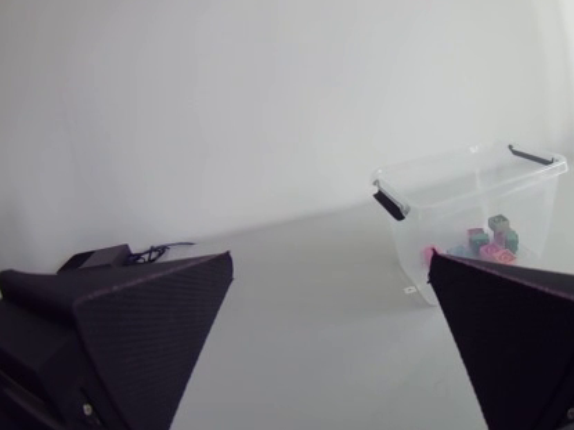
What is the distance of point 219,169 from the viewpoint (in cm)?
80.0

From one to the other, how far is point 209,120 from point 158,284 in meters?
0.743

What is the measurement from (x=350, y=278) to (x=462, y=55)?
0.653 metres

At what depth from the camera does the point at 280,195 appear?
82.7 centimetres

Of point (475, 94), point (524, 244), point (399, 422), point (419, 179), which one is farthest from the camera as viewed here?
point (475, 94)

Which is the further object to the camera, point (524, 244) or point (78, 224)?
point (78, 224)

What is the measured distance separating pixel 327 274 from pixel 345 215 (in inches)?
10.05

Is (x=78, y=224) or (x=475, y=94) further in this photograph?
(x=78, y=224)

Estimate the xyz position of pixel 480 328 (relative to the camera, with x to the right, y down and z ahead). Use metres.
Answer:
(0.052, 0.033, 0.071)

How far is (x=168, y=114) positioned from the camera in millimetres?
744

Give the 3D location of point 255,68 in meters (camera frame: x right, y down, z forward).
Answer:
(-0.085, -0.351, 0.700)

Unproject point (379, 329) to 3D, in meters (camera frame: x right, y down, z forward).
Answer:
(0.127, 0.167, 0.414)

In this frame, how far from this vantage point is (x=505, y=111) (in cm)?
71.8

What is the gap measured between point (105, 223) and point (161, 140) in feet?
1.112

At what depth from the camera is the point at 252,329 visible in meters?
0.488

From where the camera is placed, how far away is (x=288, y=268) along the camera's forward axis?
2.072 feet

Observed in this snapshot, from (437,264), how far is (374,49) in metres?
0.732

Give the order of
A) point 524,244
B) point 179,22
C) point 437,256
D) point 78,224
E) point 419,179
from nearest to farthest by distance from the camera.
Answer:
point 437,256 < point 524,244 < point 419,179 < point 179,22 < point 78,224

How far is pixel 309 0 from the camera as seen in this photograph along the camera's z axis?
629 millimetres

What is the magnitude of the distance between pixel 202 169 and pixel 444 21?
75.8cm

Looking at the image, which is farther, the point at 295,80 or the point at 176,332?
the point at 295,80

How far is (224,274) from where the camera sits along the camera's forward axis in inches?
4.25

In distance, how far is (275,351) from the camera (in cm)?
43.2
